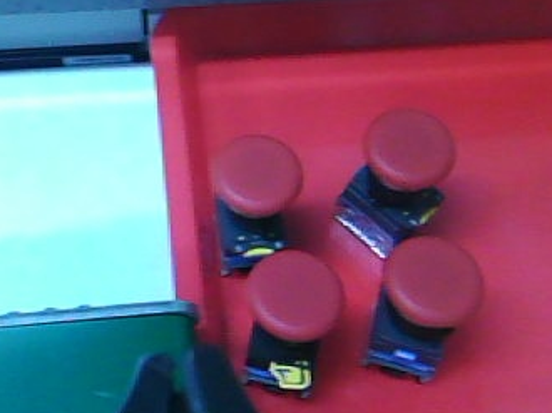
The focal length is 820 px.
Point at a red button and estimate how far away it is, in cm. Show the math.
Position in the image: (293, 293)
Opposite edges: (250, 296), (343, 296)
Size in the image = 343 - 250 = 93 px
True size: about 3.6 cm
Depth = focal length * true size / size in the image = 820 * 3.6 / 93 = 31.7 cm
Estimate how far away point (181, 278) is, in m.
0.37
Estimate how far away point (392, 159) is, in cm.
34.7
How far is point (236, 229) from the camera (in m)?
0.37
